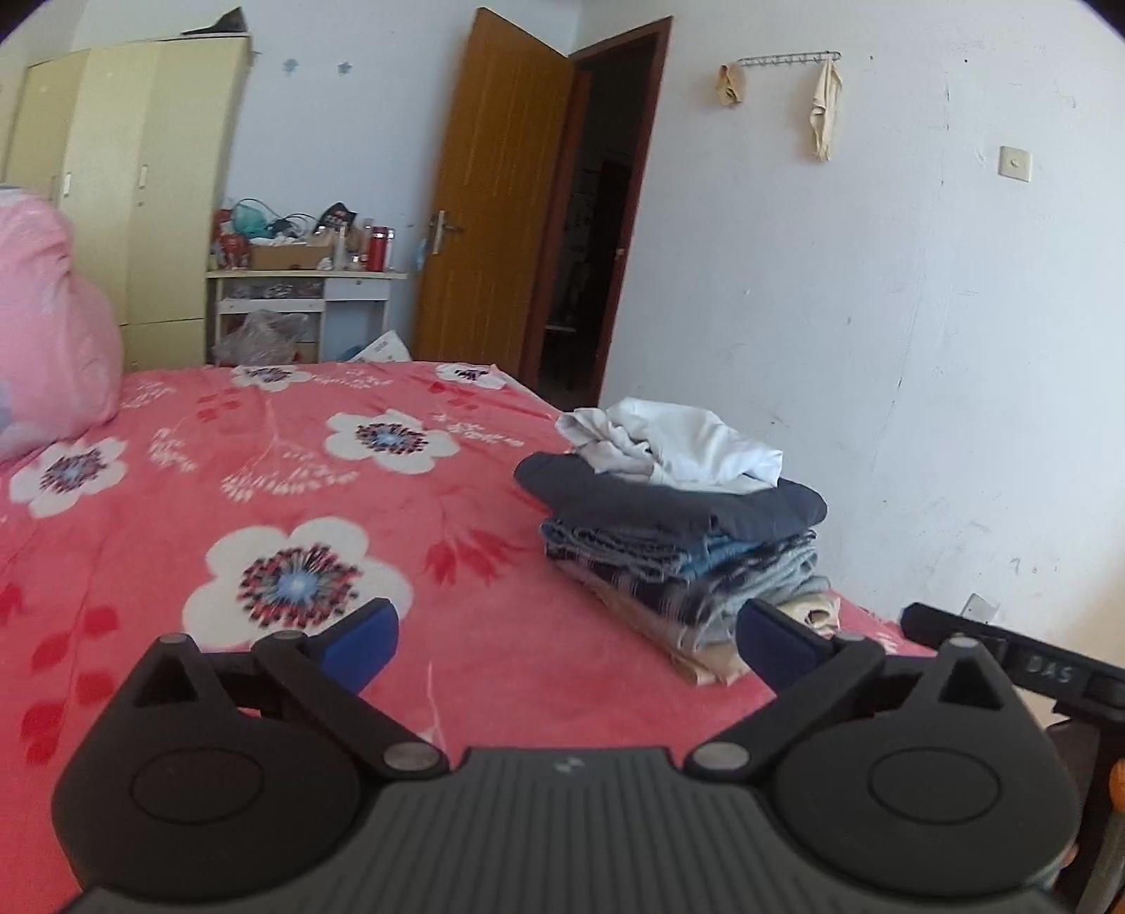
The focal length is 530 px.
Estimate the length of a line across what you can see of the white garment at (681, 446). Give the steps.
Actual size ≈ 25.6 cm
Opposite edges: (556, 424), (781, 465)
Size in pixels = √((781 − 556)² + (465 − 424)²) = 229 px
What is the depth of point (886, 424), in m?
1.18
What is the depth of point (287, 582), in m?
0.48
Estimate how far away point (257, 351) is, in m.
1.58
